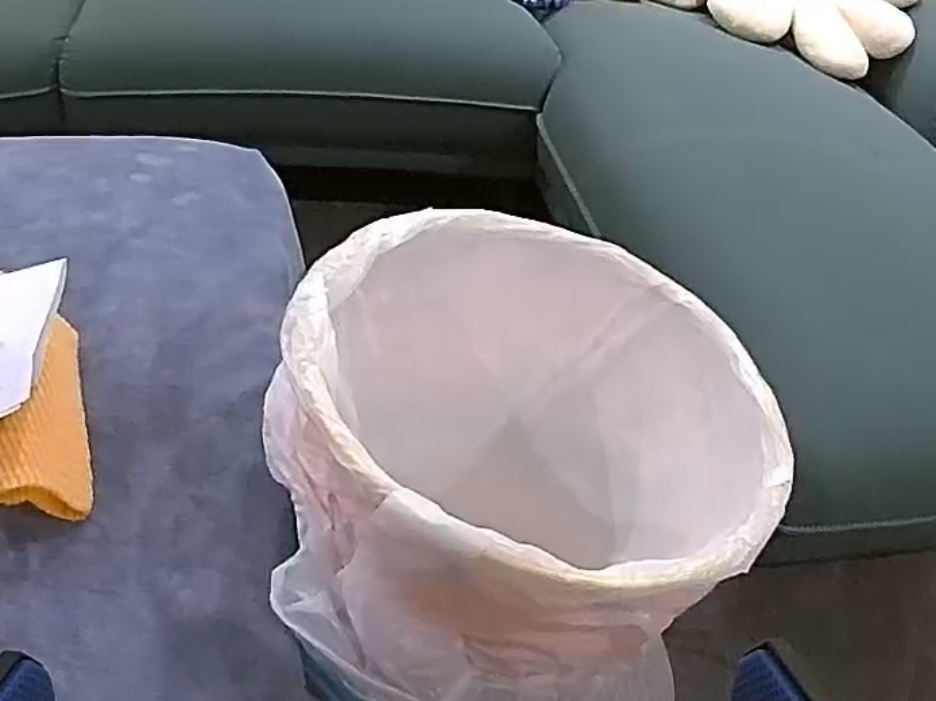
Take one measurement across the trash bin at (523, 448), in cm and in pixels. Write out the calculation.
True size ≈ 22.2 cm
Opposite edges: (266, 450), (756, 555)
Size in the image = sqrt((756 - 266)^2 + (555 - 450)^2) = 501 px
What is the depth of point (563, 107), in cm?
106.5
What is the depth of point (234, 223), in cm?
58.2
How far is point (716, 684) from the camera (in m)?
0.874
